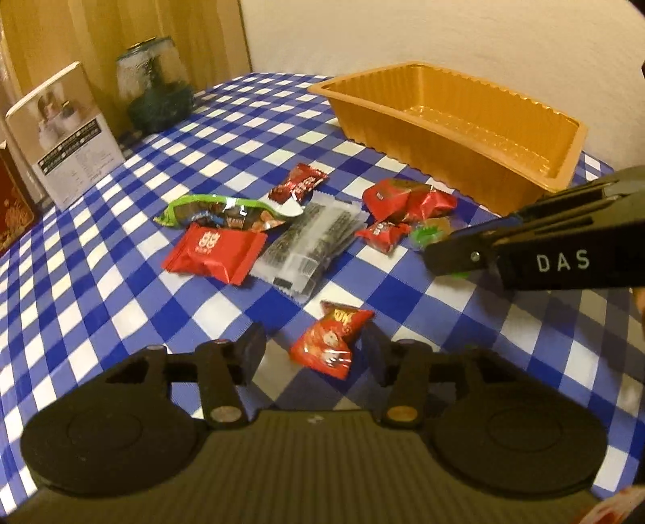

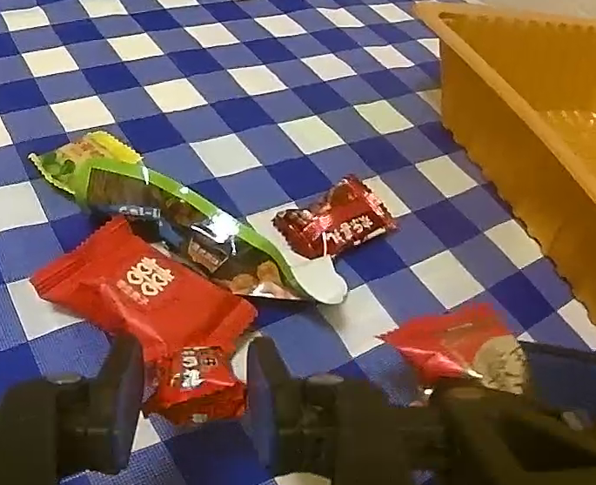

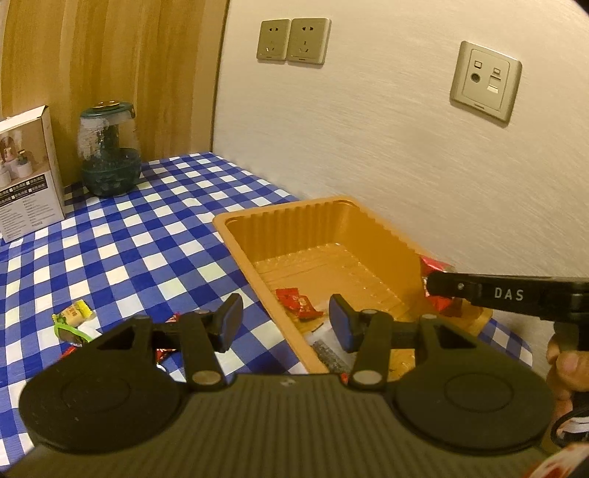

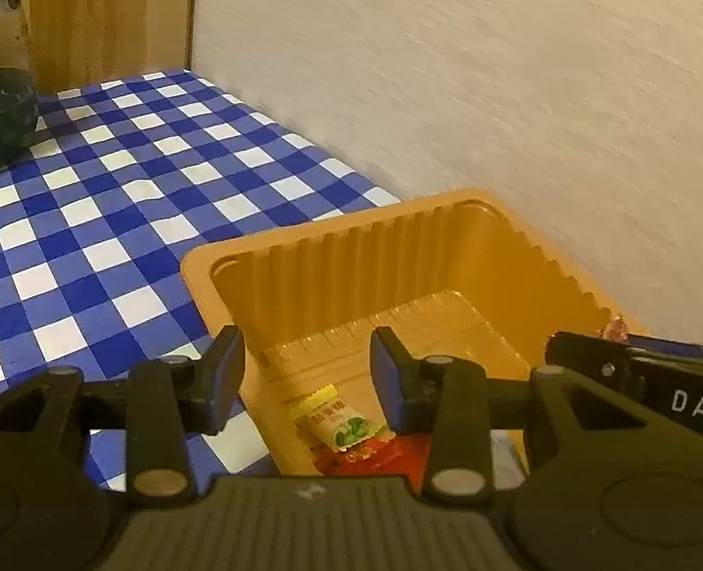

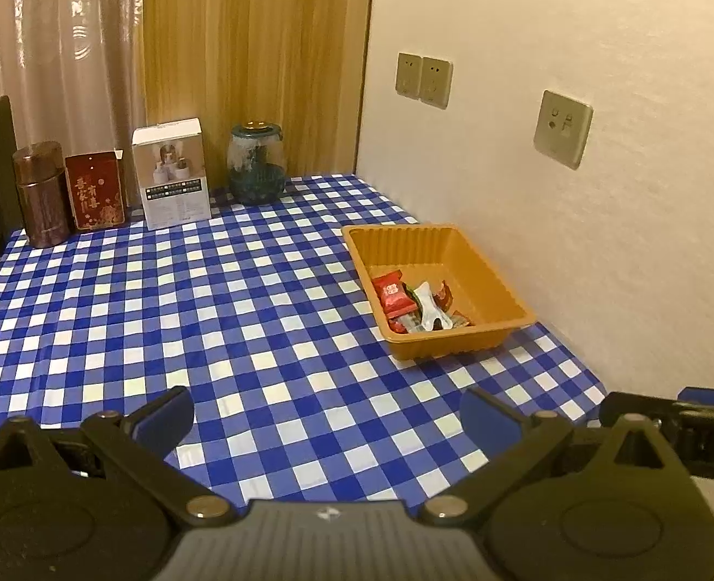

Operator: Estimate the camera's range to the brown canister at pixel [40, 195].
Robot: 58.2 cm
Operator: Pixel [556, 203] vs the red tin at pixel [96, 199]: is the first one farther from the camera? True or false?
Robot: false
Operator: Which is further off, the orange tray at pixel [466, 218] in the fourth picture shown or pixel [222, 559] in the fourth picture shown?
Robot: the orange tray at pixel [466, 218] in the fourth picture shown
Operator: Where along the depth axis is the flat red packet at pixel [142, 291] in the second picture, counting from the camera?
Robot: 22.0 cm
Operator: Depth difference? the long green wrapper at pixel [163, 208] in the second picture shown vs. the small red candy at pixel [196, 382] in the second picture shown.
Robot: 9.9 cm
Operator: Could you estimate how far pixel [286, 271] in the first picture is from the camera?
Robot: 18.6 cm
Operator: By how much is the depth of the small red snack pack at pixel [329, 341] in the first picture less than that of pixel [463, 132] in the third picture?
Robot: 12.7 cm
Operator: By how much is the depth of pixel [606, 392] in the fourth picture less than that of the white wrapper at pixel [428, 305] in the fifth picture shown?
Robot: 46.9 cm
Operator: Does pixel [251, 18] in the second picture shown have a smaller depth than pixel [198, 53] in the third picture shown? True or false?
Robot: true
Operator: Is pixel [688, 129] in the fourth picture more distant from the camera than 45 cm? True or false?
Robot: false
